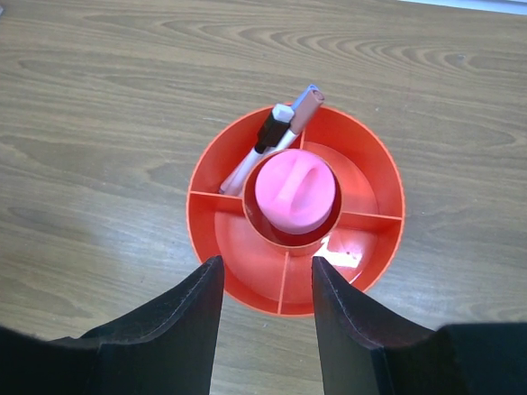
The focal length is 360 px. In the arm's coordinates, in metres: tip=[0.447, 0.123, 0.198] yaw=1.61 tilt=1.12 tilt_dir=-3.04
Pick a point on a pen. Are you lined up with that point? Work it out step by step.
Pen: at (271, 140)
Where the gripper would land if lowered vertically: (298, 287)
Gap right in the image ≈ -0.009 m
Gap up in the image ≈ 0.097 m
Image right, in the arm's axes = (cos(yaw), sin(yaw)) = (cos(1.61), sin(1.61)) = (-0.039, 0.999)
Image up, in the arm's axes = (-sin(yaw), cos(yaw)) = (-0.999, -0.039)
Move = gap right × image right + gap up × image up = -0.009 × (-0.039, 0.999) + 0.097 × (-0.999, -0.039) = (-0.097, -0.013) m
New position = tip + move = (0.447, 0.123) + (-0.097, -0.013) = (0.350, 0.110) m
Length of the move = √((-0.097)² + (-0.013)²) = 0.098 m
Lined up (within 0.02 m)? 0.098 ≥ 0.02, so no
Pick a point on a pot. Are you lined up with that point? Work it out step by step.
Pot: at (206, 230)
Where the gripper would land if lowered vertically: (298, 287)
Gap right in the image ≈ -0.063 m
Gap up in the image ≈ 0.039 m
Image right, in the arm's axes = (cos(yaw), sin(yaw)) = (cos(1.61), sin(1.61)) = (-0.039, 0.999)
Image up, in the arm's axes = (-sin(yaw), cos(yaw)) = (-0.999, -0.039)
Move = gap right × image right + gap up × image up = -0.063 × (-0.039, 0.999) + 0.039 × (-0.999, -0.039) = (-0.037, -0.064) m
New position = tip + move = (0.447, 0.123) + (-0.037, -0.064) = (0.410, 0.059) m
Length of the move = √((-0.037)² + (-0.064)²) = 0.074 m
Lined up (within 0.02 m)? 0.074 ≥ 0.02, so no
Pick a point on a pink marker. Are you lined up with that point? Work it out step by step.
Pink marker: at (296, 191)
Where the gripper would land if lowered vertically: (298, 287)
Gap right in the image ≈ 0.012 m
Gap up in the image ≈ 0.039 m
Image right, in the arm's axes = (cos(yaw), sin(yaw)) = (cos(1.61), sin(1.61)) = (-0.039, 0.999)
Image up, in the arm's axes = (-sin(yaw), cos(yaw)) = (-0.999, -0.039)
Move = gap right × image right + gap up × image up = 0.012 × (-0.039, 0.999) + 0.039 × (-0.999, -0.039) = (-0.039, 0.010) m
New position = tip + move = (0.447, 0.123) + (-0.039, 0.010) = (0.408, 0.133) m
Length of the move = √((-0.039)² + 0.010²) = 0.040 m
Lined up (within 0.02 m)? 0.040 ≥ 0.02, so no
